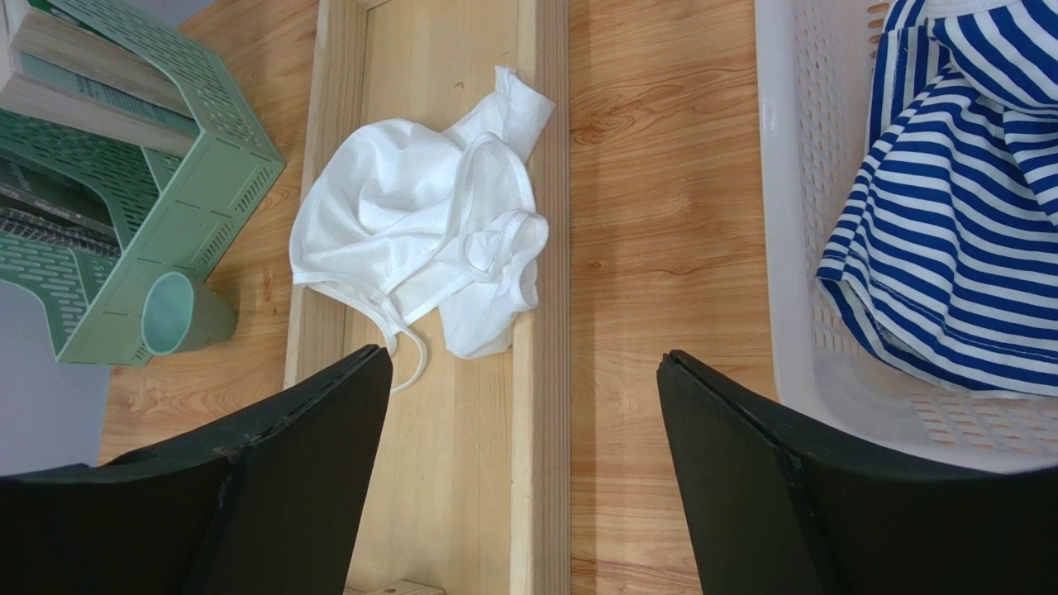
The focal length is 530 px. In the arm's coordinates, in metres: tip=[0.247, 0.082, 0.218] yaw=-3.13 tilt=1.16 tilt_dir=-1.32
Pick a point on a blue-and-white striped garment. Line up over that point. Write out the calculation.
Blue-and-white striped garment: at (938, 267)
Going straight down, the gripper lands at: (689, 386)
Error right in the image ≈ 0.122 m
Error up in the image ≈ 0.043 m
Image right, in the arm's axes = (cos(yaw), sin(yaw)) = (cos(-3.13), sin(-3.13)) = (-1.000, -0.012)
Image up, in the arm's axes = (-sin(yaw), cos(yaw)) = (0.012, -1.000)
Move = error right × image right + error up × image up = 0.122 × (-1.000, -0.012) + 0.043 × (0.012, -1.000) = (-0.121, -0.044) m
Goal = tip + move = (0.247, 0.082) + (-0.121, -0.044) = (0.126, 0.038) m
Length of the move = √((-0.121)² + (-0.044)²) = 0.129 m
Lined up to begin with (within 0.02 m)? 0.129 ≥ 0.02, so no
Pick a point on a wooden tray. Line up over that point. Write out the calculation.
Wooden tray: at (464, 525)
Going straight down, the gripper lands at: (689, 386)
Error right in the image ≈ -0.165 m
Error up in the image ≈ -0.093 m
Image right, in the arm's axes = (cos(yaw), sin(yaw)) = (cos(-3.13), sin(-3.13)) = (-1.000, -0.012)
Image up, in the arm's axes = (-sin(yaw), cos(yaw)) = (0.012, -1.000)
Move = error right × image right + error up × image up = -0.165 × (-1.000, -0.012) + (-0.093) × (0.012, -1.000) = (0.164, 0.095) m
Goal = tip + move = (0.247, 0.082) + (0.164, 0.095) = (0.411, 0.177) m
Length of the move = √(0.164² + 0.095²) = 0.190 m
Lined up to begin with (within 0.02 m)? 0.190 ≥ 0.02, so no
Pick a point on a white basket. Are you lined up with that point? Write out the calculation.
White basket: at (993, 435)
Going straight down, the gripper lands at: (689, 386)
Error right in the image ≈ 0.127 m
Error up in the image ≈ -0.025 m
Image right, in the arm's axes = (cos(yaw), sin(yaw)) = (cos(-3.13), sin(-3.13)) = (-1.000, -0.012)
Image up, in the arm's axes = (-sin(yaw), cos(yaw)) = (0.012, -1.000)
Move = error right × image right + error up × image up = 0.127 × (-1.000, -0.012) + (-0.025) × (0.012, -1.000) = (-0.127, 0.023) m
Goal = tip + move = (0.247, 0.082) + (-0.127, 0.023) = (0.120, 0.105) m
Length of the move = √((-0.127)² + 0.023²) = 0.129 m
Lined up (within 0.02 m)? 0.129 ≥ 0.02, so no
